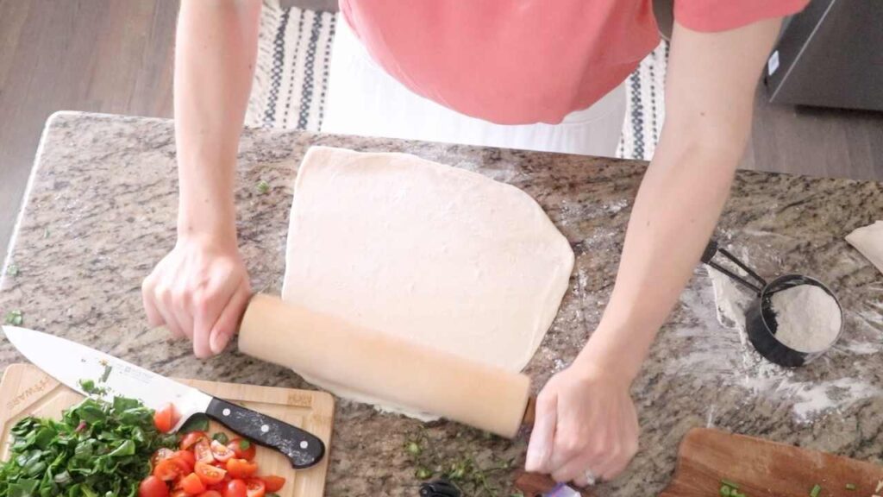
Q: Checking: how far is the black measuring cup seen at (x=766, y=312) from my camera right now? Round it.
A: 110 centimetres from the camera.
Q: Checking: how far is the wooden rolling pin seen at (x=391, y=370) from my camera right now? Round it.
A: 102 centimetres from the camera.
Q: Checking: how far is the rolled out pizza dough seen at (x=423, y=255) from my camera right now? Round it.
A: 113 centimetres from the camera.
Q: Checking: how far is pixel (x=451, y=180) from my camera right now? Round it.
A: 117 centimetres from the camera.
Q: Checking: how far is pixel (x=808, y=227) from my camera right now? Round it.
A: 117 centimetres from the camera.
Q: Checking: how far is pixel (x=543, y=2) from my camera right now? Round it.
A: 106 centimetres from the camera.
